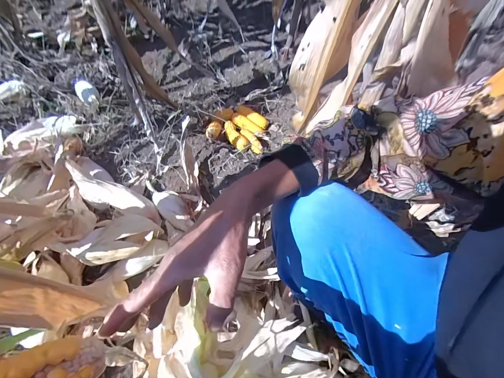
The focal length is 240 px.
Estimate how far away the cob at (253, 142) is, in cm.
85.7
